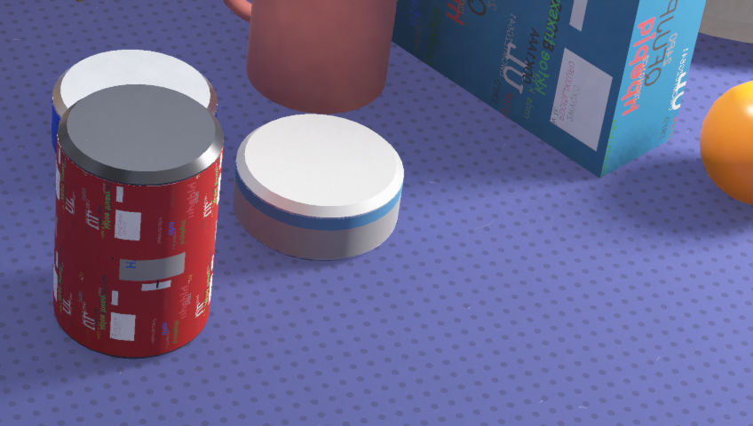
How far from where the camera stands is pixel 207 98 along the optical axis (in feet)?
3.583

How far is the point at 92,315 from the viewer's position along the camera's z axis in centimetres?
96.4

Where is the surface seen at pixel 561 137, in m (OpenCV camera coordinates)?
(0.100, -0.041, 1.143)

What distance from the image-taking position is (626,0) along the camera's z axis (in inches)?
42.15

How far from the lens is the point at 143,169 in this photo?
3.003ft

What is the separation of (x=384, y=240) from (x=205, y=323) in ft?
0.374

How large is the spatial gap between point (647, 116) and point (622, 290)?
4.72 inches

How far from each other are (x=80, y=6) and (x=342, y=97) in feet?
0.564

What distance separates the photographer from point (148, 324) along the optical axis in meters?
0.964

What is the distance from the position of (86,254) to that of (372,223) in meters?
0.164

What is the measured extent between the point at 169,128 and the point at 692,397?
281 mm

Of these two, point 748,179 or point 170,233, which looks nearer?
point 170,233

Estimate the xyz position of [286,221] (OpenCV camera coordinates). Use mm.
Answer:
(-44, 4, 1036)

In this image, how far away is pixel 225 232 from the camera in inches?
41.85

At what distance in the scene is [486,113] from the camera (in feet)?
3.842

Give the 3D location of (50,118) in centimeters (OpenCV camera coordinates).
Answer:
(-17.4, -5.0, 112.2)

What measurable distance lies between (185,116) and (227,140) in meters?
0.175

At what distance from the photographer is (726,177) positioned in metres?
1.106

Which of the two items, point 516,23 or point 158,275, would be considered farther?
point 516,23

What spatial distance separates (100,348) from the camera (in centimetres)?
97.4

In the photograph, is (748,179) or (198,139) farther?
(748,179)
